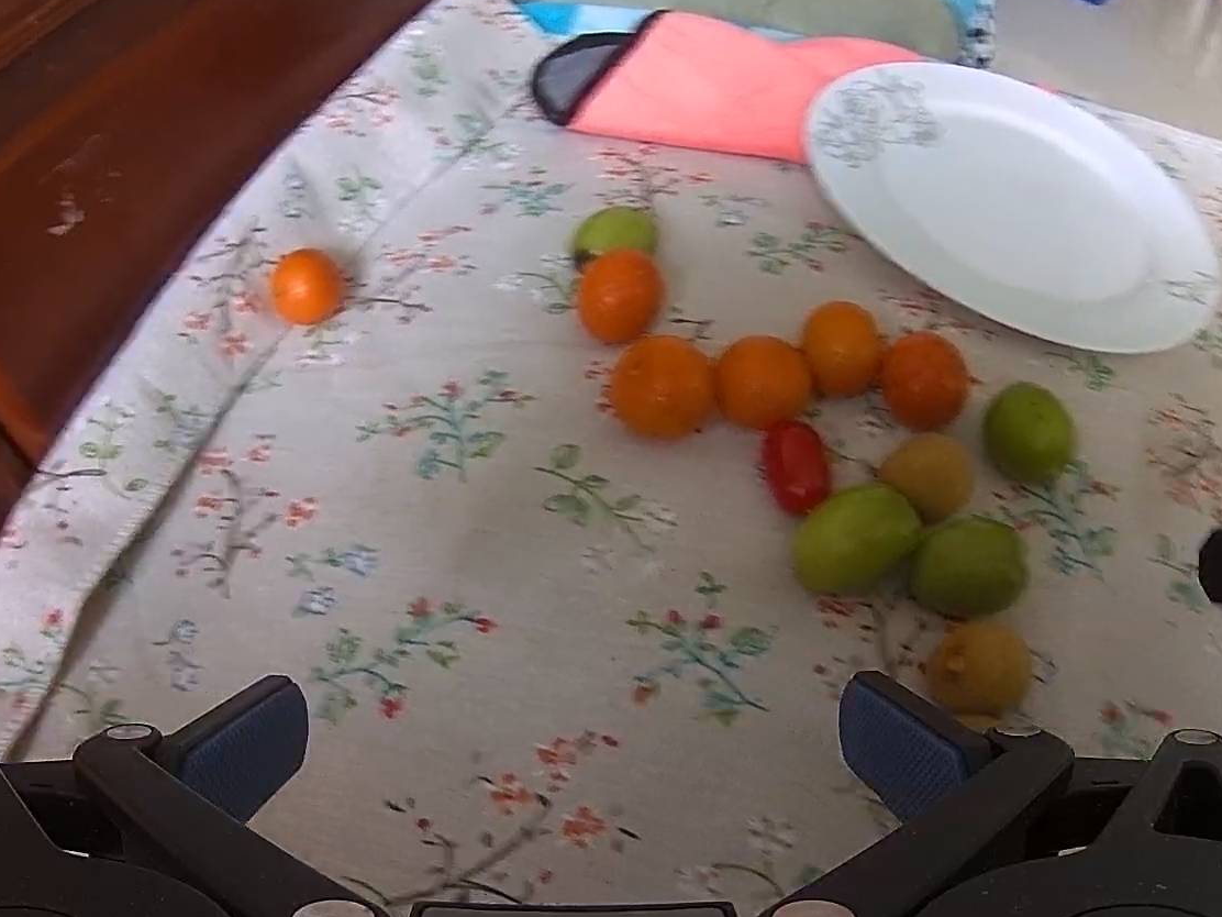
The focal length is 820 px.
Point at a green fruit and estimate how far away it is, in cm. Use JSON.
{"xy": [858, 536], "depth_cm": 21.2}
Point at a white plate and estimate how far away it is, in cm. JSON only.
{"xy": [980, 183], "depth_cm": 32.6}
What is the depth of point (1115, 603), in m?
0.215
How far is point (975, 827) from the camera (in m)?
0.072
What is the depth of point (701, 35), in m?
0.374
